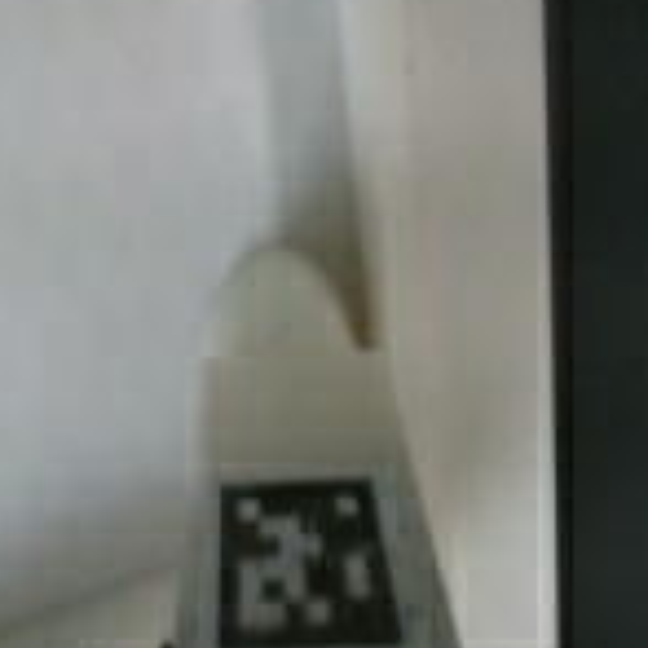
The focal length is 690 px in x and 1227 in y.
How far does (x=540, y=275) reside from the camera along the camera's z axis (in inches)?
4.64

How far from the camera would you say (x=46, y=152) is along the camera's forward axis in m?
0.130

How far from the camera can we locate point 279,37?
0.132m

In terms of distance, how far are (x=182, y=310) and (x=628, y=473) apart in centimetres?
10.2

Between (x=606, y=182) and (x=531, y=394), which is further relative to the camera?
(x=606, y=182)

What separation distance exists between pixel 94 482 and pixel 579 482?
0.352 feet

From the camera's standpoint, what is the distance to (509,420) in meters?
0.123

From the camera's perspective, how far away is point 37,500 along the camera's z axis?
0.144 metres

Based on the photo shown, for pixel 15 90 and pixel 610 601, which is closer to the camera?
pixel 15 90

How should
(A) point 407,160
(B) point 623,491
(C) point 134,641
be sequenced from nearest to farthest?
(A) point 407,160 → (C) point 134,641 → (B) point 623,491

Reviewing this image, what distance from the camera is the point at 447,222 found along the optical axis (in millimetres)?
114

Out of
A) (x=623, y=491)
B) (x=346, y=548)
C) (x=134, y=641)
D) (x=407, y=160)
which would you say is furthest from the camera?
(x=623, y=491)

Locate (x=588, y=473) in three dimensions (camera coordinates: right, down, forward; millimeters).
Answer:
(59, 19, 162)

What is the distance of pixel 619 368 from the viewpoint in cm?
15.7

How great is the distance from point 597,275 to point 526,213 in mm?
44

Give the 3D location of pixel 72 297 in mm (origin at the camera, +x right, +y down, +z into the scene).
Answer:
(-50, -3, 136)

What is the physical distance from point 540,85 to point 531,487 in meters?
0.040

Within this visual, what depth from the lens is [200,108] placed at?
13.2 cm

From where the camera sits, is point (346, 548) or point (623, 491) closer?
point (346, 548)

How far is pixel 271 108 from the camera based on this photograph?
0.134 meters

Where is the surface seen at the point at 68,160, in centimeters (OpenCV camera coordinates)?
(-4.9, -1.8, 13.1)

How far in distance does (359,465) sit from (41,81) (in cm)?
7.8

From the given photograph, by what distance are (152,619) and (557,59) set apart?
0.104 meters
